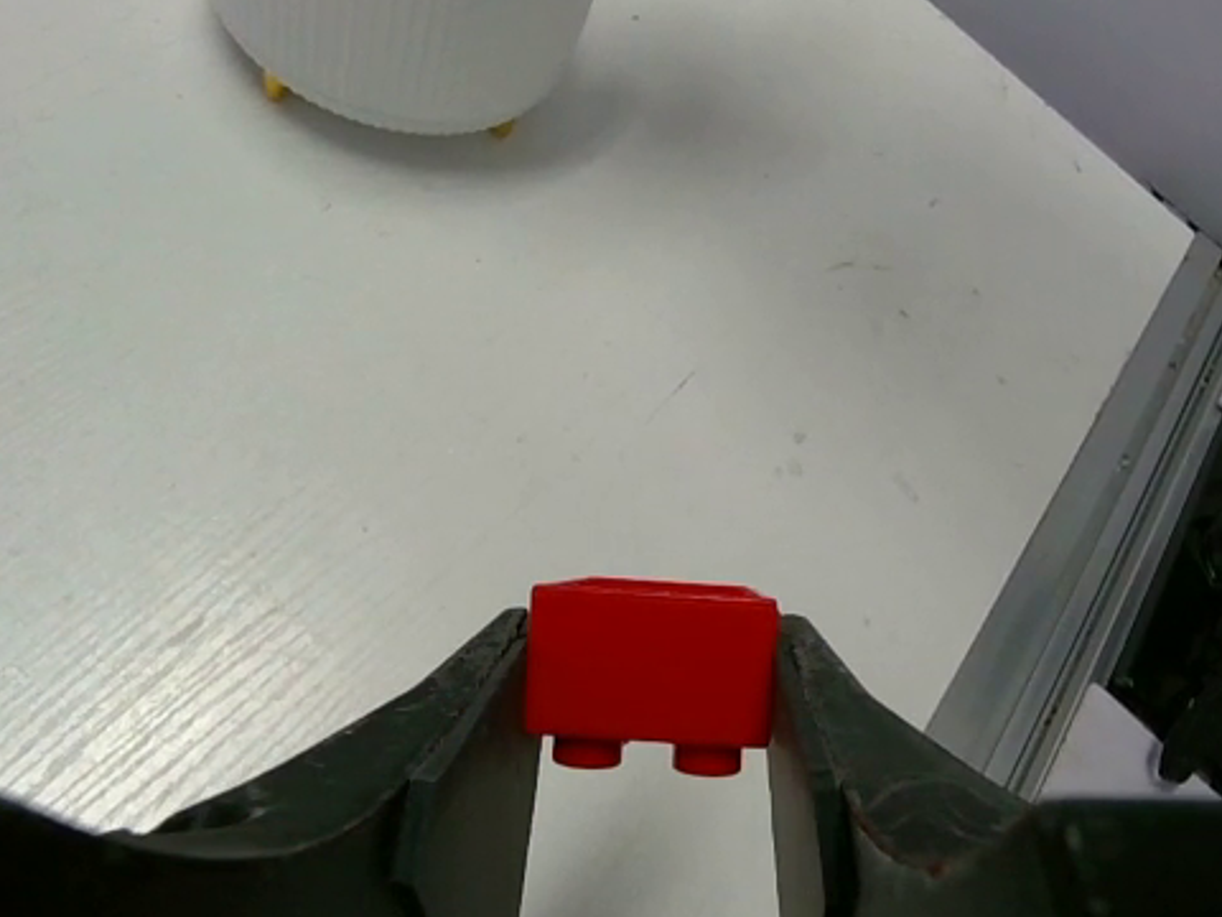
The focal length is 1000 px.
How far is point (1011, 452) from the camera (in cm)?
45.6
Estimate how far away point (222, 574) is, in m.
0.304
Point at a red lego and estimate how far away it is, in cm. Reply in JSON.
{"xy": [653, 643], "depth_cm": 12.9}
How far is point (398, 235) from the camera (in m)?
0.381
